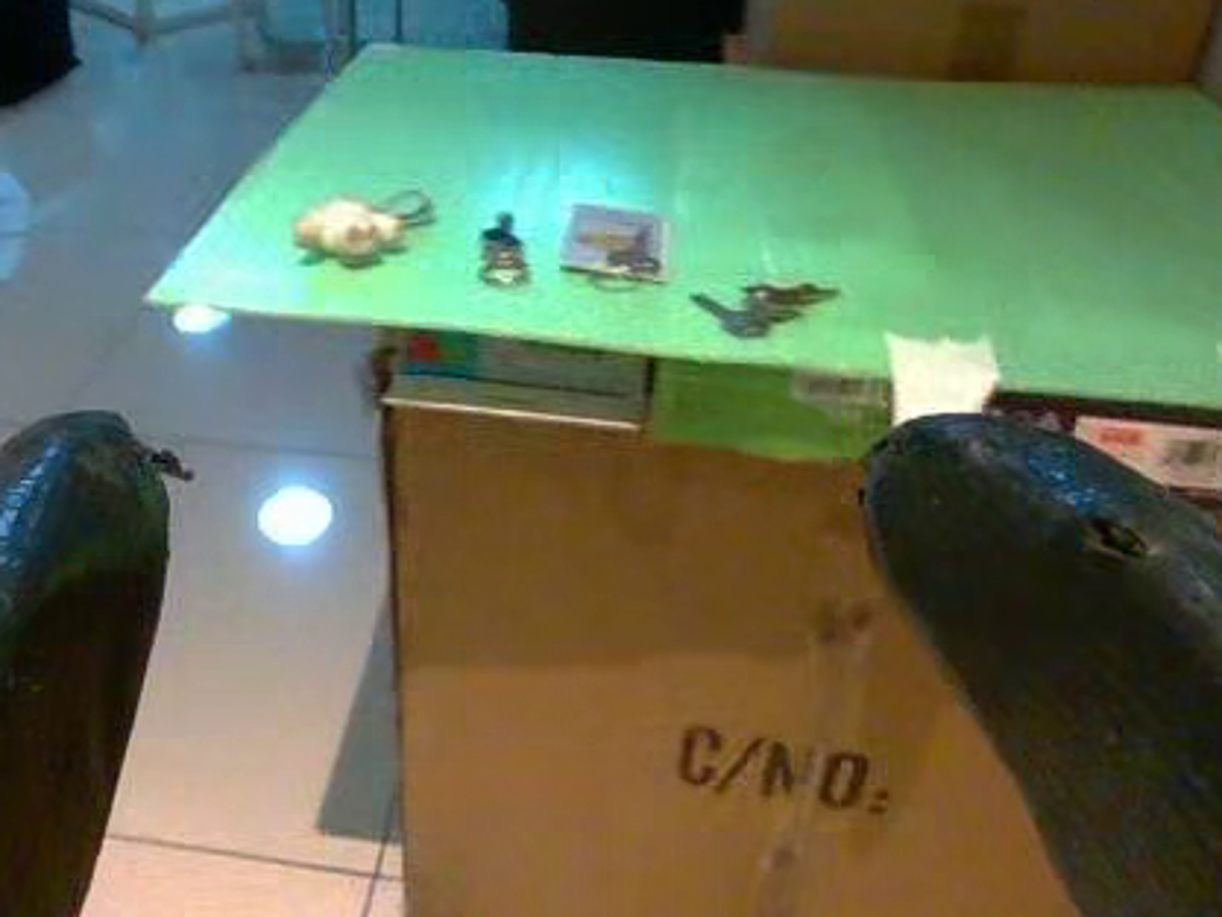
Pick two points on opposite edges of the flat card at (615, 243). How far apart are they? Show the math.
Actual span ≈ 5.1 cm
Endpoints: (563, 237), (665, 249)
Span in pixels = √((665 − 563)² + (249 − 237)²) = 103 px
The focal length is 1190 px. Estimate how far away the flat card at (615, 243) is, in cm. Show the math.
Distance = focal length × actual span / span in pixels = 1190 × 5.1 / 103 = 58.9 cm
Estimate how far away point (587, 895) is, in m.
0.82
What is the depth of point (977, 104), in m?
0.81
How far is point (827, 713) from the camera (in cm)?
66.0
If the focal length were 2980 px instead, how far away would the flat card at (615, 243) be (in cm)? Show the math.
Distance = focal length × actual span / span in pixels = 2980 × 5.1 / 103 = 147.6 cm
